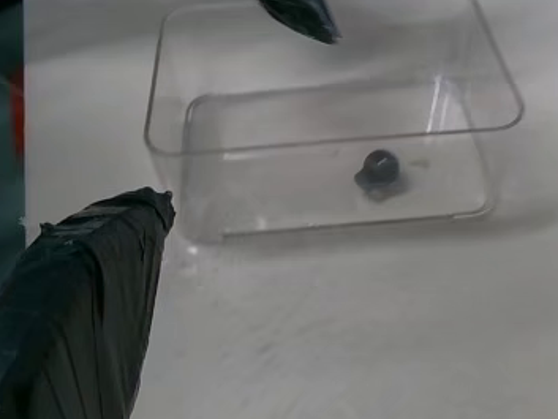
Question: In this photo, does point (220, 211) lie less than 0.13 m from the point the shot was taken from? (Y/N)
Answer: N

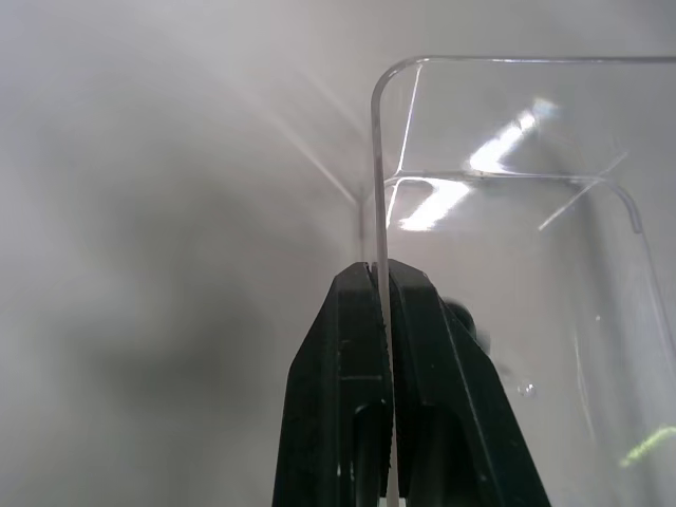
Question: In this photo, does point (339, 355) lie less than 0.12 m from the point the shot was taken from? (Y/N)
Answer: Y

